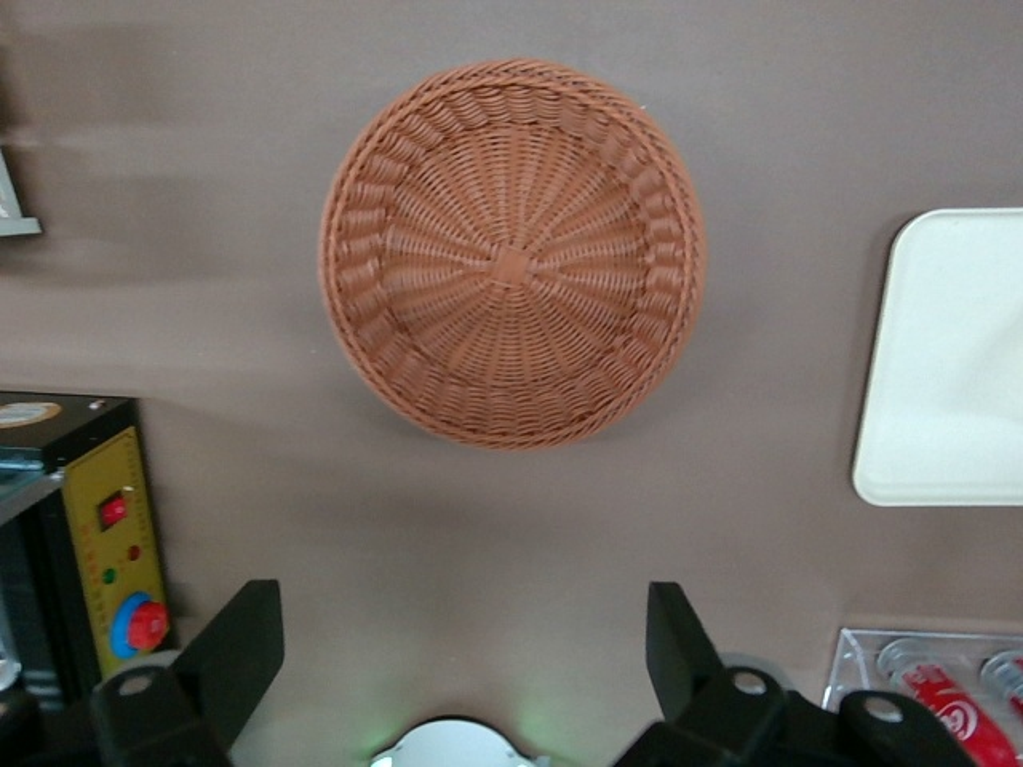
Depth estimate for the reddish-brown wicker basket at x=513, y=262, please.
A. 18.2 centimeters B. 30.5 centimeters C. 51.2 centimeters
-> C
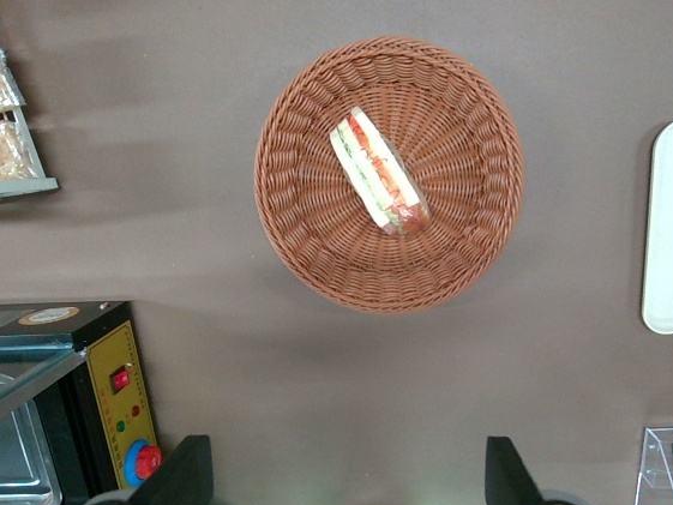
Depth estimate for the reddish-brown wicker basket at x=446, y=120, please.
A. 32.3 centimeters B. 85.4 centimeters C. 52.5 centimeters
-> C
